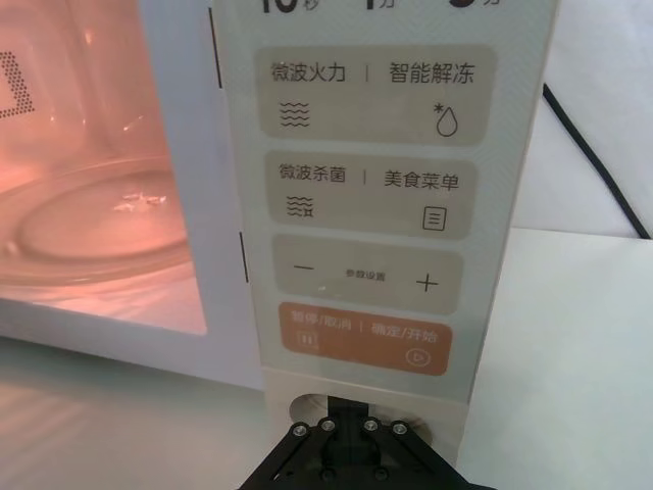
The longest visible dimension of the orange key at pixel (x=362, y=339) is 6 cm.
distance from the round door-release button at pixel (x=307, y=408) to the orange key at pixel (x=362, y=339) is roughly 6 cm
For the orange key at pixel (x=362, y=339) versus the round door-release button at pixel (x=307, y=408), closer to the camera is the orange key.
